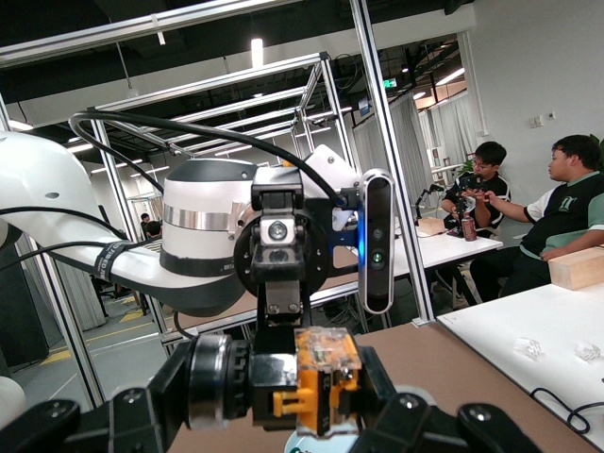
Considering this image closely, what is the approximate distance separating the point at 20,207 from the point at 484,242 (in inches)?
89.89

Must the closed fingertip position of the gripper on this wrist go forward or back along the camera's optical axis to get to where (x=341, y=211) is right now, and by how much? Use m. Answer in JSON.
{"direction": "forward", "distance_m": 0.115}

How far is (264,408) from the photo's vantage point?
0.403 feet

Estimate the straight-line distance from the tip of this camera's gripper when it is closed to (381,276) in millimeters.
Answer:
144

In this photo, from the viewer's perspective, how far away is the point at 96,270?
15.28 inches

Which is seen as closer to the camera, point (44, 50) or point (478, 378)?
point (478, 378)

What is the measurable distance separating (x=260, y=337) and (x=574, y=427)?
2.819ft

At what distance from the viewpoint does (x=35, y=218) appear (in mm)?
402

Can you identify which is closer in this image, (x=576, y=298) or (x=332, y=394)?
(x=332, y=394)

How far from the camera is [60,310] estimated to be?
1.110 metres

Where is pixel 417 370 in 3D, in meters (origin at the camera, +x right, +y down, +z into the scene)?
(0.320, 0.403, 1.028)

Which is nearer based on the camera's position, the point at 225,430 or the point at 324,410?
the point at 324,410

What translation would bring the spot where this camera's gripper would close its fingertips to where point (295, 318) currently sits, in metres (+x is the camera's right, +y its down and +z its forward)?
(0.006, -0.008, 0.044)

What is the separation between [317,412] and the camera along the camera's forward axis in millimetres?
122

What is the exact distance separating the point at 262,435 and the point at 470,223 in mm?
1796

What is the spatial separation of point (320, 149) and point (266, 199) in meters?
0.115

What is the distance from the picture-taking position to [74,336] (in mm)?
1125

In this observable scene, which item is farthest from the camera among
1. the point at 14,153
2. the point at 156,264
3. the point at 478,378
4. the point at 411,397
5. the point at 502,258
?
the point at 502,258

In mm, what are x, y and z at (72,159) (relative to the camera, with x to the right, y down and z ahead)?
(-292, -86, 455)

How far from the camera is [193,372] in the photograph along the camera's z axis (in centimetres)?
12.8

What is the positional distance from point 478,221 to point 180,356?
9.825ft

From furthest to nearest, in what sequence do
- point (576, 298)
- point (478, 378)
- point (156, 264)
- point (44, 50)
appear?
point (576, 298), point (44, 50), point (478, 378), point (156, 264)

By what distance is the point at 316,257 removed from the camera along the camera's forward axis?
0.827 feet

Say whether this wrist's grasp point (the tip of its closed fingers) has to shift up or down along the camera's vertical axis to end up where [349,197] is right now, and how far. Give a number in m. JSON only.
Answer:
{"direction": "up", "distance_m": 0.083}

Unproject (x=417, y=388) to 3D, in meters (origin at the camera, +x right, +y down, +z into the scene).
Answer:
(0.290, 0.411, 0.930)

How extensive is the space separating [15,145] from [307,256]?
0.397 m

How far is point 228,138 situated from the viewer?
0.879 feet
